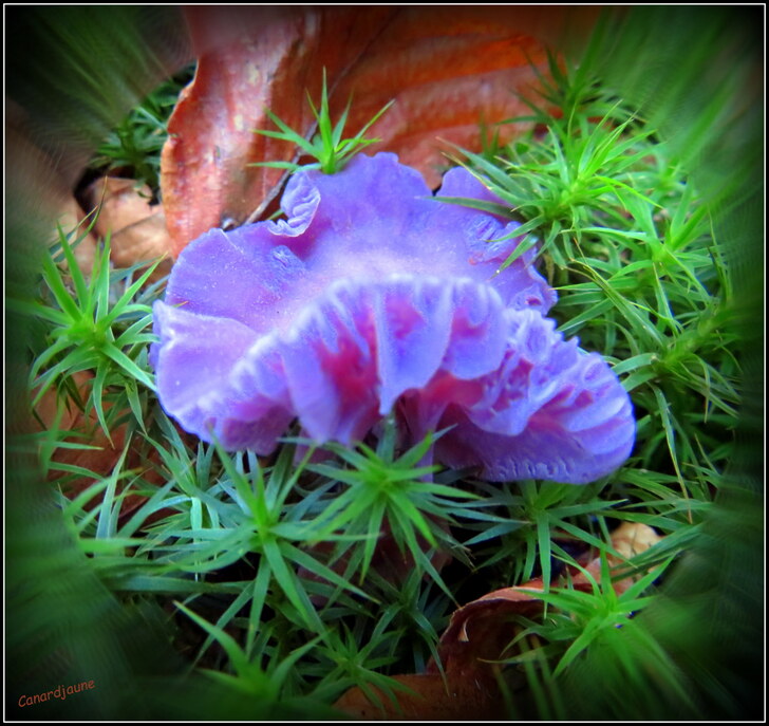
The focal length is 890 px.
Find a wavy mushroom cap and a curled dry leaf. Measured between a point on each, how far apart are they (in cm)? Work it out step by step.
Wavy mushroom cap: at (382, 331), depth ≈ 7.2 cm
Curled dry leaf: at (357, 63), depth ≈ 10.1 cm
Difference across the image ≈ 3.2 cm
Depth difference = 10.1 - 7.2 = 2.9 cm
Total distance = sqrt(difference across the image^2 + depth difference^2) = sqrt(3.2^2 + 2.9^2) = 4.3 cm
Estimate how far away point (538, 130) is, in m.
0.107
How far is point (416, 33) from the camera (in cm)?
10.0
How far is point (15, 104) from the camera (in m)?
0.083
